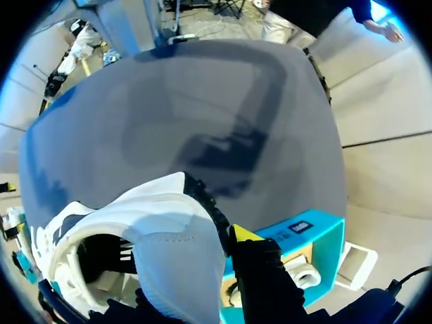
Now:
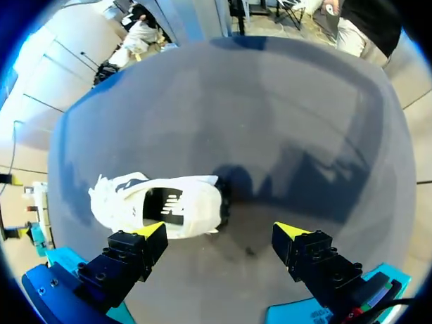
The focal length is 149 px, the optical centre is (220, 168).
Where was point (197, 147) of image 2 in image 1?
[126, 136]
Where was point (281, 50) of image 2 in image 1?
[186, 54]
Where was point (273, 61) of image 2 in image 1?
[177, 65]
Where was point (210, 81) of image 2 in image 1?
[133, 90]
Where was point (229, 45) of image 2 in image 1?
[148, 57]
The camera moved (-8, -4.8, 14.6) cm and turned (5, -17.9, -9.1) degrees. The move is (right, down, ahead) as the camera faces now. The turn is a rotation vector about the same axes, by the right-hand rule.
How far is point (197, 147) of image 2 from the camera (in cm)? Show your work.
Same point in image 1: (126, 136)
Lens distortion: too large to triangulate
Depth ≈ 25.4 cm
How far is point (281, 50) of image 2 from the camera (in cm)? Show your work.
Same point in image 1: (186, 54)
Lens distortion: too large to triangulate
Depth ≈ 25.3 cm
